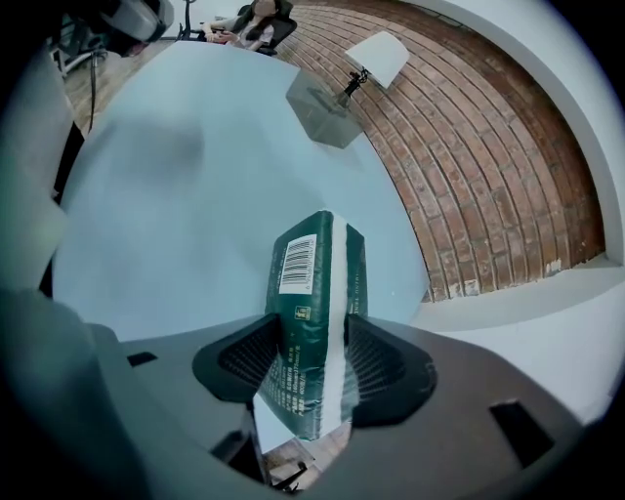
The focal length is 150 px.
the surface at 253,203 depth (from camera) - 7.0 inches
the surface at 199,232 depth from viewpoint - 5.3 inches
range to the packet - 3.7 inches
